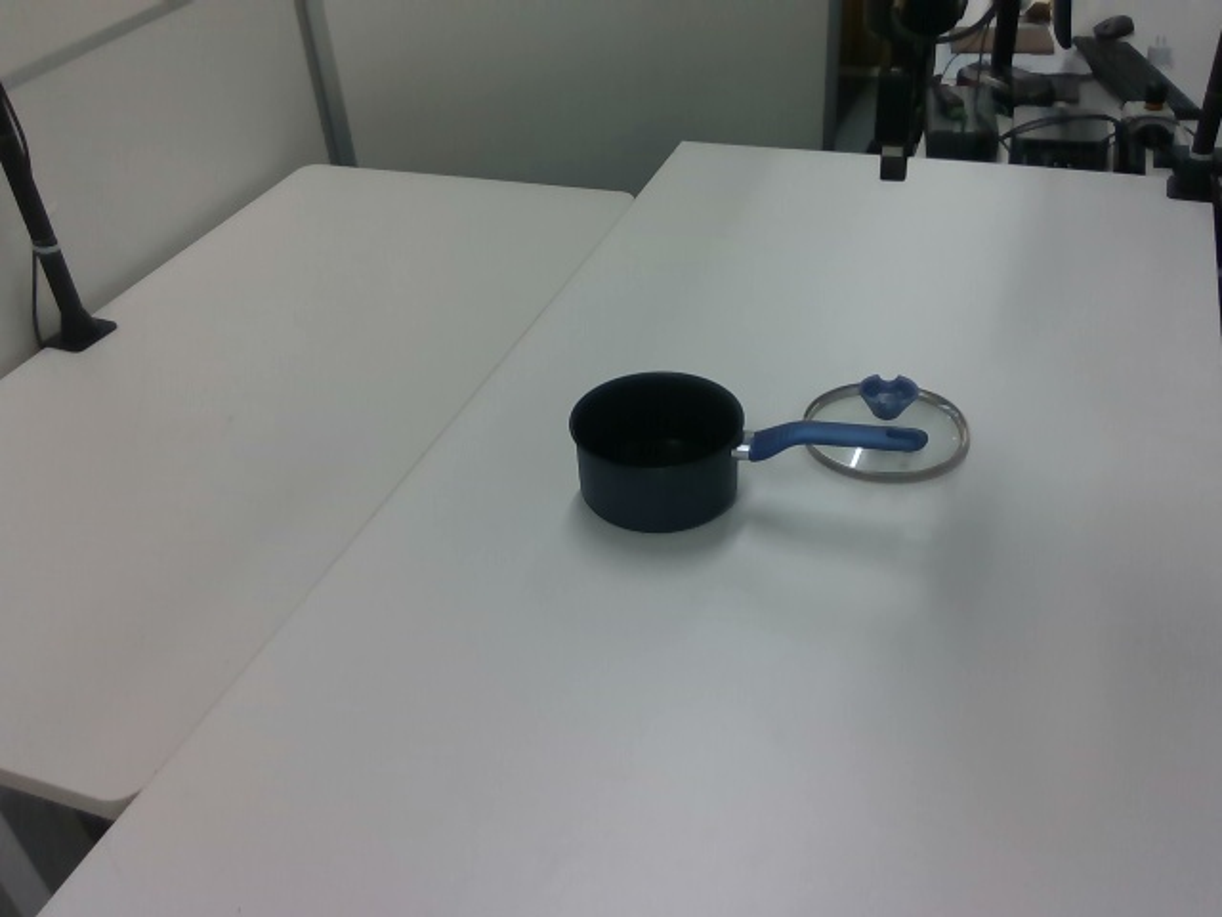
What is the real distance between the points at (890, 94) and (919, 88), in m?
0.043
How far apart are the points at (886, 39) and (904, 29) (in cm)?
1.6
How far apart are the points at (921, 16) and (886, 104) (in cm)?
6.9
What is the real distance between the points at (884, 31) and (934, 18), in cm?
3.9
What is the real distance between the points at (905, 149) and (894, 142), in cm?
3.1
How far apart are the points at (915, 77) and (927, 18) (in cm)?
5.0
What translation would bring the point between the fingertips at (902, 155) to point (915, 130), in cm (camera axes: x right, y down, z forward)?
1.9, -2.9, 2.7
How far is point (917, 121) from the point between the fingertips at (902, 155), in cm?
4.6
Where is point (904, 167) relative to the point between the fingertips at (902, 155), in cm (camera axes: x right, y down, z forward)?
-1.0, 2.2, -4.6
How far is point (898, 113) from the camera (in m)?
0.926
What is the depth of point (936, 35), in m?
0.920
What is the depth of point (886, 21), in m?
0.919
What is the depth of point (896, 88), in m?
0.917
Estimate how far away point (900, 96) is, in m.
0.919
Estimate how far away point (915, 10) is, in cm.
90.5
